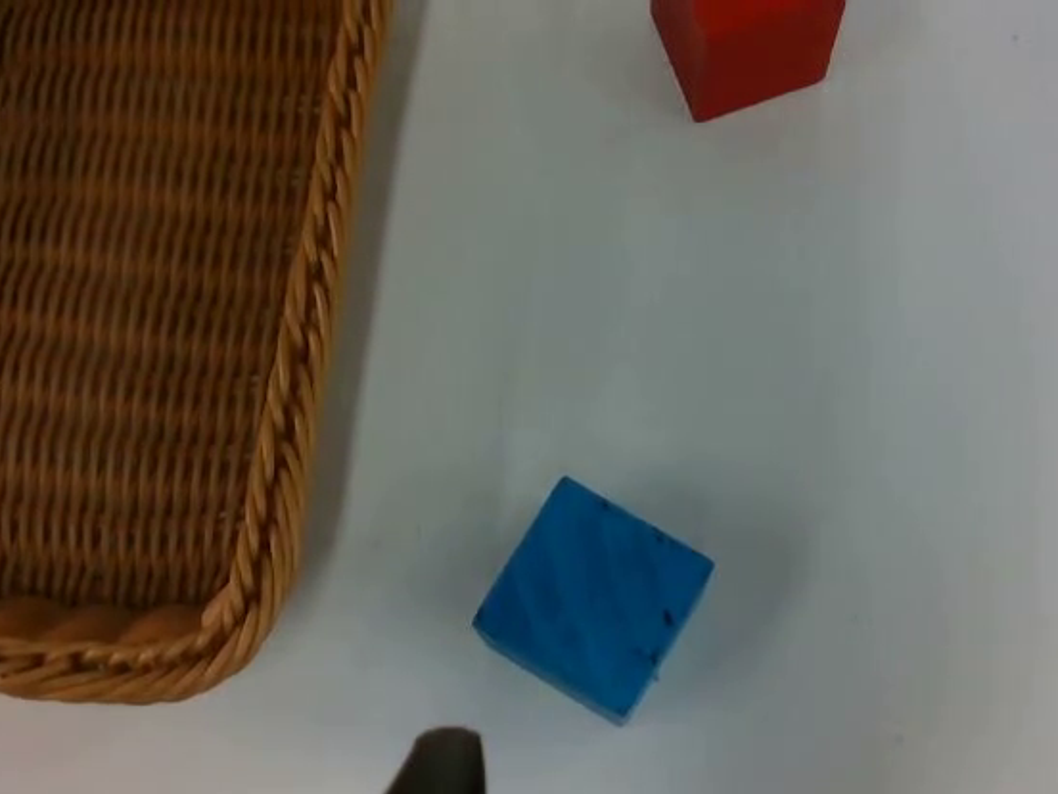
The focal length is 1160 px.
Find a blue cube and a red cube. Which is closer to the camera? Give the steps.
Blue cube: at (595, 601), depth ≈ 31.9 cm
Red cube: at (748, 50), depth ≈ 37.6 cm
Depths: 31.9 < 37.6
Closer to the camera: blue cube
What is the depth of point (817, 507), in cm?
37.0
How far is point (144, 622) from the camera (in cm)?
33.9
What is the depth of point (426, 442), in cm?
38.4
